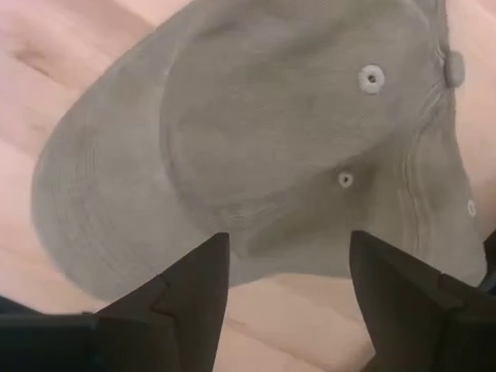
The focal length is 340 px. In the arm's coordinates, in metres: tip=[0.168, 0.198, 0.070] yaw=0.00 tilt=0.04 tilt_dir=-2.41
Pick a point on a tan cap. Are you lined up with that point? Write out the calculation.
Tan cap: pixel (264, 145)
Going straight down, the gripper lands at: (288, 204)
Offset right in the image ≈ -0.011 m
Offset up in the image ≈ 0.025 m
Image right, in the arm's axes = (cos(yaw), sin(yaw)) = (cos(0.00), sin(0.00)) = (1.000, 0.000)
Image up, in the arm's axes = (-sin(yaw), cos(yaw)) = (0.000, 1.000)
Move = offset right · image right + offset up · image up = -0.011 · (1.000, 0.000) + 0.025 · (0.000, 1.000) = (-0.011, 0.025) m
New position = tip + move = (0.168, 0.198) + (-0.011, 0.025) = (0.157, 0.223) m
Length of the move = √((-0.011)² + 0.025²) = 0.027 m
Lined up (within 0.02 m)? 0.027 ≥ 0.02, so no
